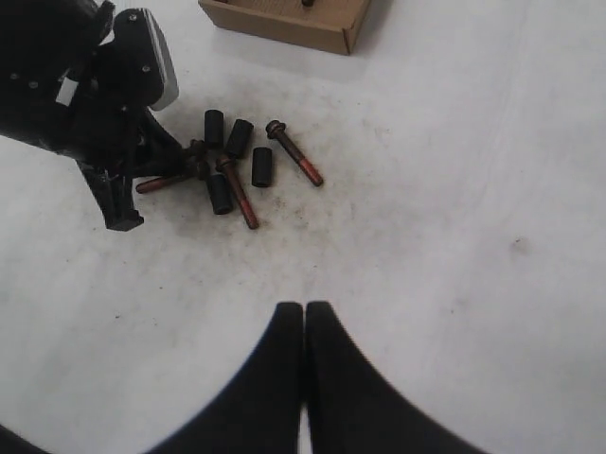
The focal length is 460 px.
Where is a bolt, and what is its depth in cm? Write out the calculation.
Position in the image: (276, 130)
Edges: (269, 123), (323, 179)
Size in pixels = √((323 - 269)² + (179 - 123)²) = 78 px
True size ≈ 7.2 cm
Distance from the camera = focal length × true size / size in pixels = 460 × 7.2 / 78 = 42.5 cm
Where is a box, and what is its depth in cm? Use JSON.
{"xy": [329, 26], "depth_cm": 41.0}
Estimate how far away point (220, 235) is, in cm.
42.2
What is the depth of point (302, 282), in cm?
39.5
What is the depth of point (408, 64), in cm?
42.8
